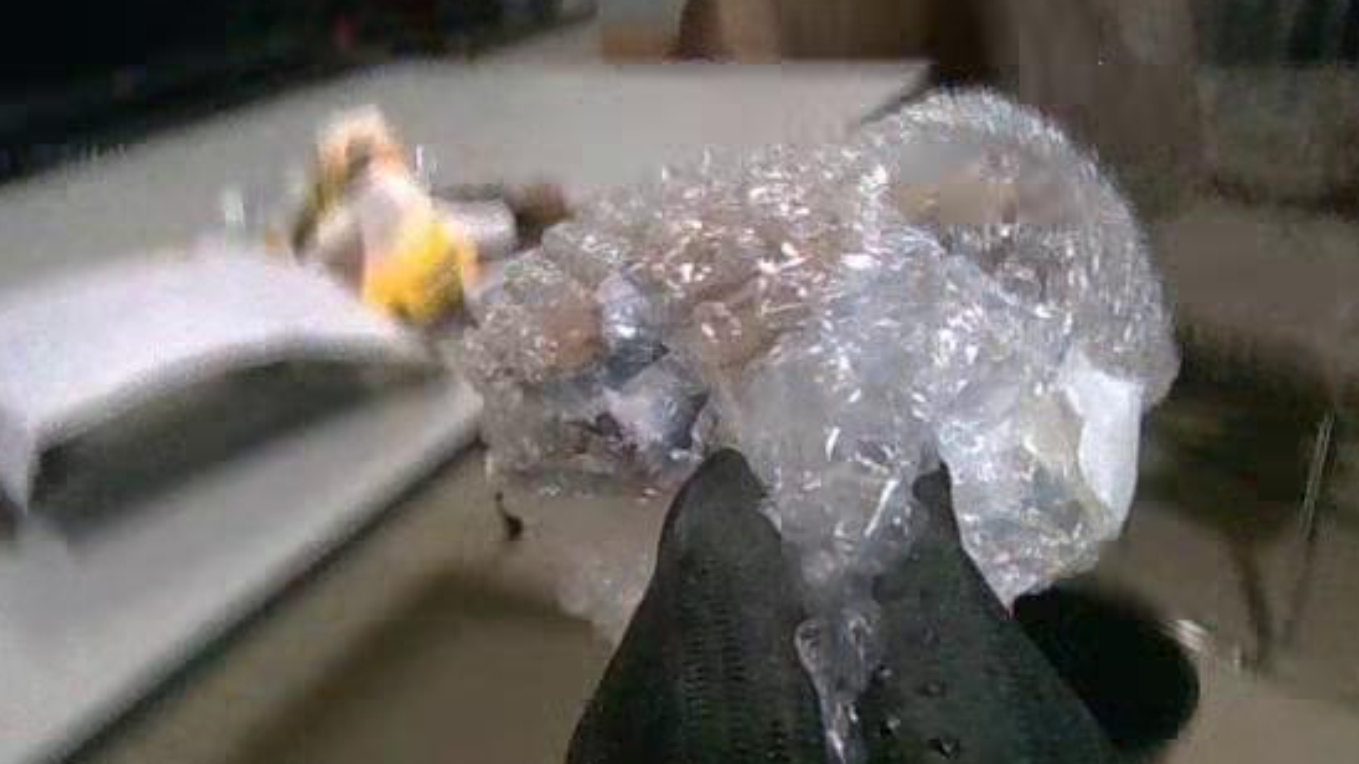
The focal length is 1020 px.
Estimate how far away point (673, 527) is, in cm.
8.3
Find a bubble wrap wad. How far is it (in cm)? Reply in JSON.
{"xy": [908, 296], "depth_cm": 10.9}
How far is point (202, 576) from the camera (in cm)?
36.5
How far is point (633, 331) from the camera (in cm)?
11.7
